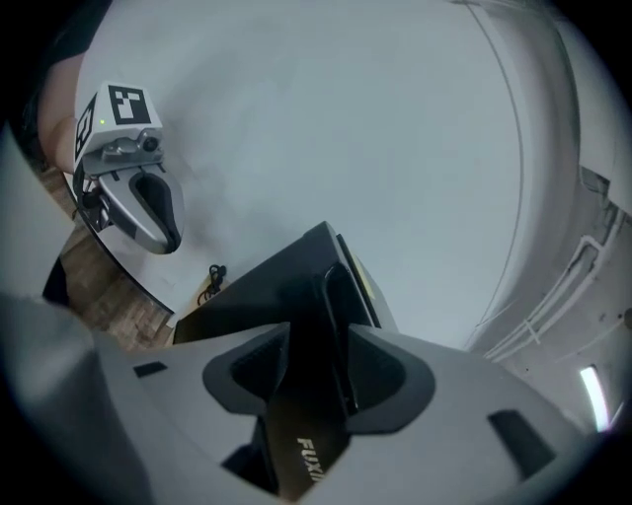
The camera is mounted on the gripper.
### Estimate the camera's range to the surface at column 423, row 200.
approximately 0.422 meters

### Between the surface at column 421, row 273 and the surface at column 227, row 223, what's closest to the camera?
the surface at column 227, row 223

### Determine the distance from the surface at column 227, row 223 to the surface at column 423, row 200.
approximately 0.654 meters

### Need depth of the surface at column 364, row 240 from the camera.
approximately 0.501 meters

